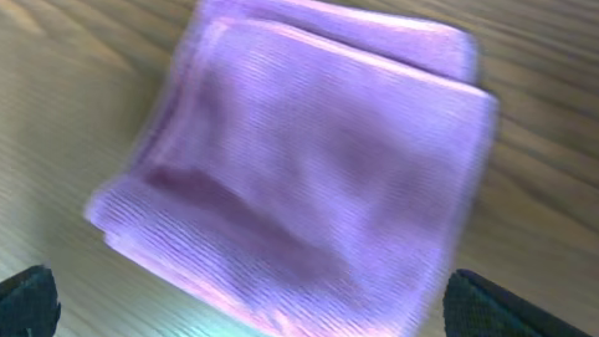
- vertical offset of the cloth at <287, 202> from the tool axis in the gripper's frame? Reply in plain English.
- The up/down offset of the cloth at <287, 202> from the tool axis, in the gripper frame, is 0.03 meters down.
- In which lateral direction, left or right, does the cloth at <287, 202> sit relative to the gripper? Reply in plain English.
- The cloth at <287, 202> is positioned to the gripper's right.
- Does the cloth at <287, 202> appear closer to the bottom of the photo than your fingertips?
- No.
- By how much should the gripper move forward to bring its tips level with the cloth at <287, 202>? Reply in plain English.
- Along where the gripper points, the separation between its tips and the cloth at <287, 202> is 0.09 meters.
